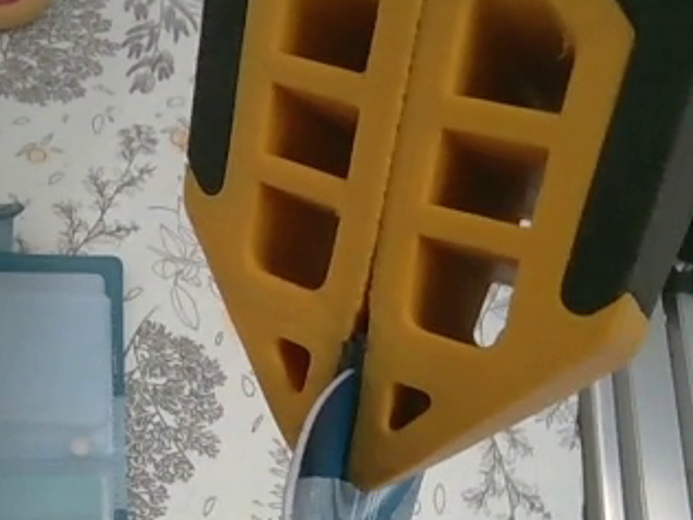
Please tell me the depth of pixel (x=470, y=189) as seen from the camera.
about 95 mm
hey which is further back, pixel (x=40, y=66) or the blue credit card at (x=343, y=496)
pixel (x=40, y=66)
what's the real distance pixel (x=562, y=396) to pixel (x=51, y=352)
about 239 mm
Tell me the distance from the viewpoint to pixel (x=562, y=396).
about 92 mm
